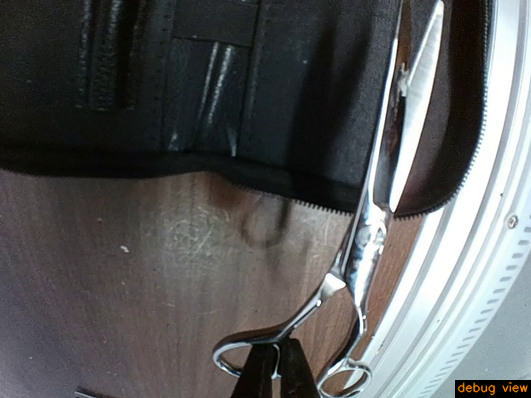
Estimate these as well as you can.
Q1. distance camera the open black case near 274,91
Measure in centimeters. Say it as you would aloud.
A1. ten centimetres

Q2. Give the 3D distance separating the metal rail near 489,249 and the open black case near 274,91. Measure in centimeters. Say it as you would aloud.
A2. seventeen centimetres

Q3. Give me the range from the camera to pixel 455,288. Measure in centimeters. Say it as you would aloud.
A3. sixteen centimetres

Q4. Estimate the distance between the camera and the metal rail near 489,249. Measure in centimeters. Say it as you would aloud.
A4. fifteen centimetres

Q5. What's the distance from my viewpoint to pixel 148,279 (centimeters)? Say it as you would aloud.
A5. fourteen centimetres

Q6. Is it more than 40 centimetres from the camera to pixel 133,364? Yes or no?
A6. no

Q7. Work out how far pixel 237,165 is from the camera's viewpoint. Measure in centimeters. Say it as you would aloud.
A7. eleven centimetres

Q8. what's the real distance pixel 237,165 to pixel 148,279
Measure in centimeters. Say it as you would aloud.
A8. eight centimetres

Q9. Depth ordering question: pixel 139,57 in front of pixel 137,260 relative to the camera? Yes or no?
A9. yes

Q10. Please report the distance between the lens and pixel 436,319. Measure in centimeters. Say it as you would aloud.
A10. seventeen centimetres

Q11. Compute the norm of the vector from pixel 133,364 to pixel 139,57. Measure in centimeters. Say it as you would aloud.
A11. twenty centimetres

